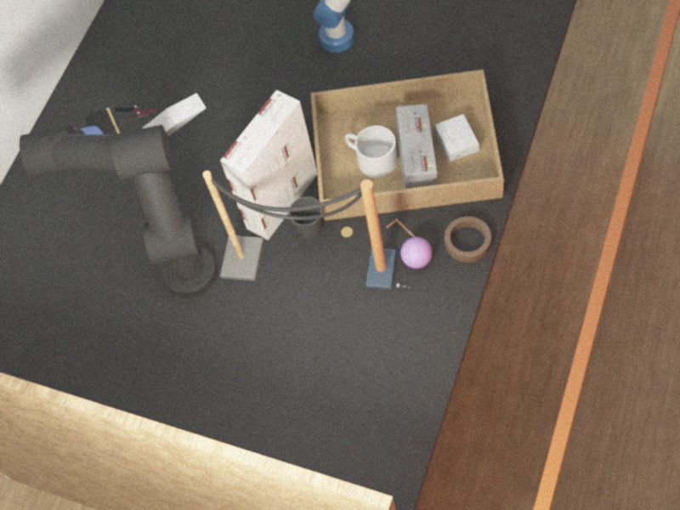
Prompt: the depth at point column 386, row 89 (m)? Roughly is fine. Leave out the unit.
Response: 2.4

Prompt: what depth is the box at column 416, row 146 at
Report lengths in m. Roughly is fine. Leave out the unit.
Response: 2.3

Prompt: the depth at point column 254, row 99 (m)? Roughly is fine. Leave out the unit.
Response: 2.5

